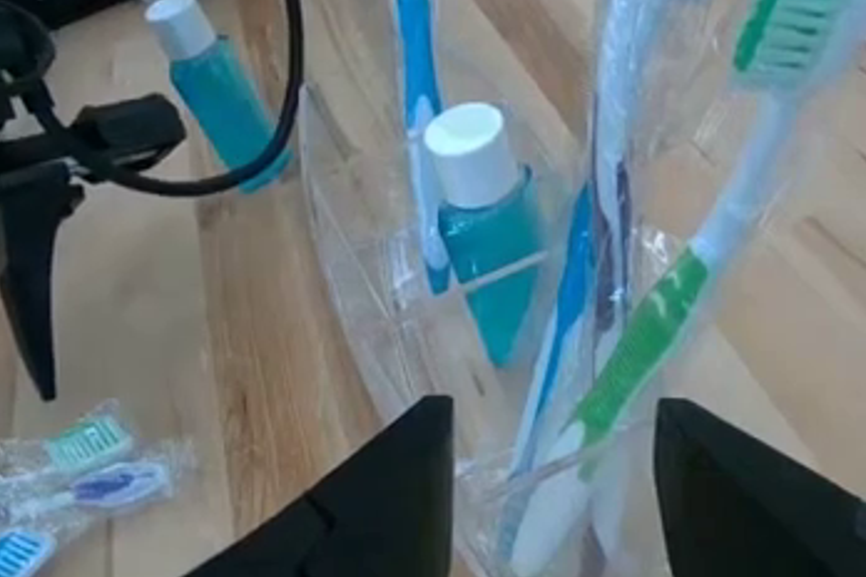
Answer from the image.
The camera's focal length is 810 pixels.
Prompt: If this photo were turned upside down, would the blue-bristled toothbrush at x=414, y=11 show up to the right or left of the blue bottle at x=210, y=78?
Response: left

Prompt: Listing the blue-bristled toothbrush at x=414, y=11 and the blue bottle at x=210, y=78 by position from left to right, someone accidentally reversed the order. Which ended up first, the blue bottle at x=210, y=78 or the blue-bristled toothbrush at x=414, y=11?
Response: the blue-bristled toothbrush

